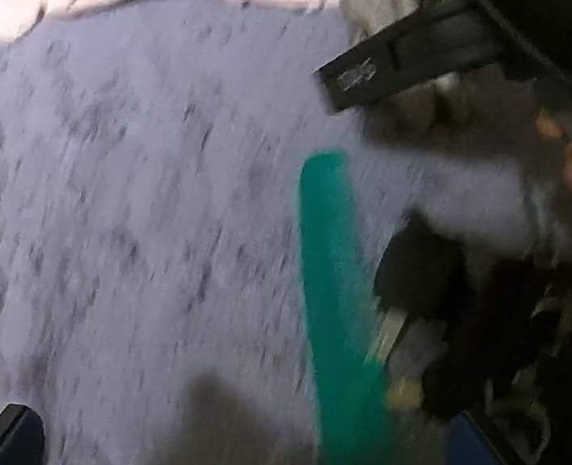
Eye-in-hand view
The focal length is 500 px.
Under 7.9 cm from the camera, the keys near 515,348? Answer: No
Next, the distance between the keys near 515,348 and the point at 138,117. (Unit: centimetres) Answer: Just about 20.0 cm.
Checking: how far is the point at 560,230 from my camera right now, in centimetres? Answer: It's 20.6 cm away.
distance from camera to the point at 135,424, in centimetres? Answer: Roughly 15.7 cm from the viewpoint.
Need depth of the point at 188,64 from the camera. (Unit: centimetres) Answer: Looks like 26.1 cm.
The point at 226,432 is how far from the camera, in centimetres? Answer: Estimated at 15.7 cm.
